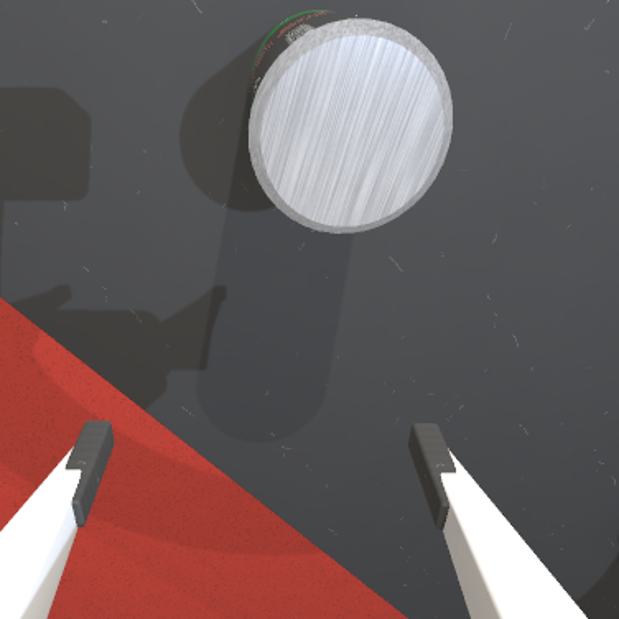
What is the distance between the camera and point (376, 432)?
40.3cm

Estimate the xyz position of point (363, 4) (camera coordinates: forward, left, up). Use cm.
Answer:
(26.7, -2.4, 14.4)

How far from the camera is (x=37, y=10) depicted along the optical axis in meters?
0.253

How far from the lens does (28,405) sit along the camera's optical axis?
1097 mm

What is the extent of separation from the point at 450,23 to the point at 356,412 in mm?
245

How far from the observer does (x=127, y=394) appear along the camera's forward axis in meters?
0.365

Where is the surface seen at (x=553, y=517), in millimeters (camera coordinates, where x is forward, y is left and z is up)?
(468, -207, -179)

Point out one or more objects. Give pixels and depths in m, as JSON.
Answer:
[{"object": "can", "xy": [346, 121], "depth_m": 0.173}]

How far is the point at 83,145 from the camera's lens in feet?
0.930

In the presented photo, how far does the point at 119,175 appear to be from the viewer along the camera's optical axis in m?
0.293

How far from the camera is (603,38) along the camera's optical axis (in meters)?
0.286

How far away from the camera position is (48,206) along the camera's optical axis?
29.7 cm
